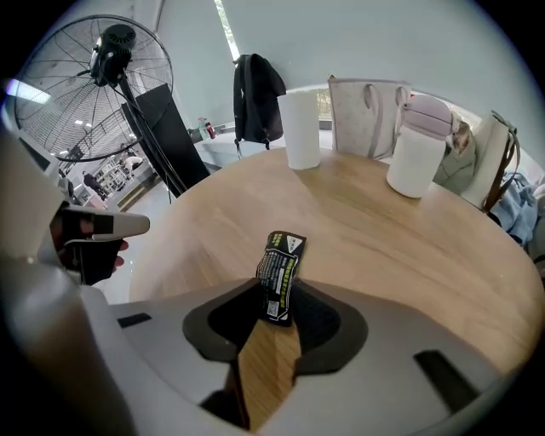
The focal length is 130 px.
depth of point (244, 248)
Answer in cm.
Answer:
Maybe 14.0cm.
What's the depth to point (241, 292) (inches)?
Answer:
The camera is 3.1in from point (241, 292).
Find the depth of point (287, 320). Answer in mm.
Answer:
It's about 82mm away.
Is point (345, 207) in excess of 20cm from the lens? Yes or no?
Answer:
No.
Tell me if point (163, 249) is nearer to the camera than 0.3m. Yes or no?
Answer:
Yes.
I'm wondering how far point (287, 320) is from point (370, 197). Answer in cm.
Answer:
approx 17.3cm
